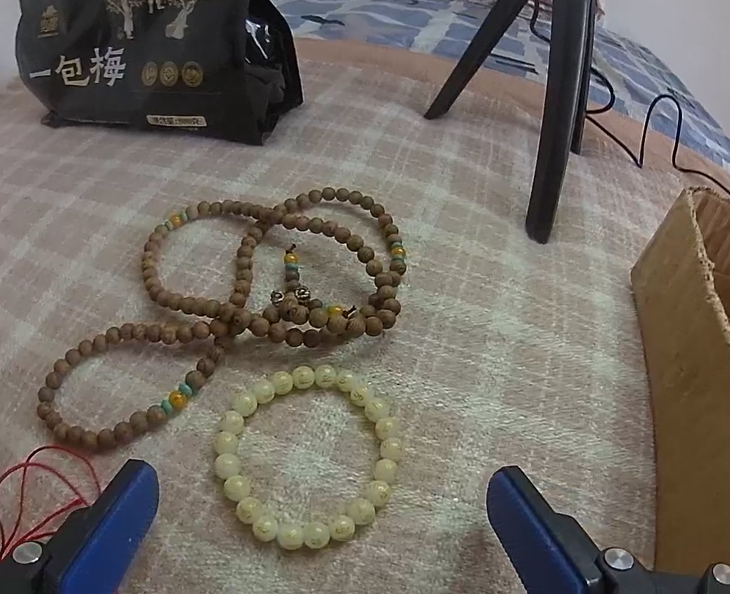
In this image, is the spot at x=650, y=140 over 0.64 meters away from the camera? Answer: no
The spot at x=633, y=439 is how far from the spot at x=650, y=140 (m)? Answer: 0.342 meters
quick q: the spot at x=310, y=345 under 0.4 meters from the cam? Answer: yes
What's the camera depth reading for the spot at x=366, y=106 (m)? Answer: 0.290 meters
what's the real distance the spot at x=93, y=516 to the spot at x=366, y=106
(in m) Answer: 0.293 meters
